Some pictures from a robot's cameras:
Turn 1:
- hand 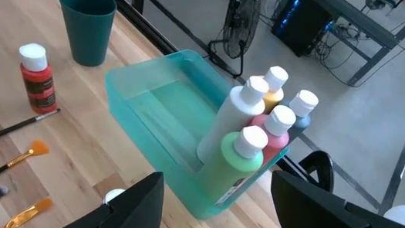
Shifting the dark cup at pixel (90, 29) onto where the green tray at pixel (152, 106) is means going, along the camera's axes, 0.08 m right, 0.11 m down and 0.06 m forward.
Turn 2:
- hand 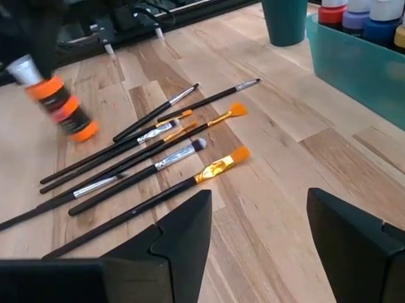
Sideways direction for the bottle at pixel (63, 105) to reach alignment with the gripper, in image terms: right.
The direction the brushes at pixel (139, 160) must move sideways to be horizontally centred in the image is right.
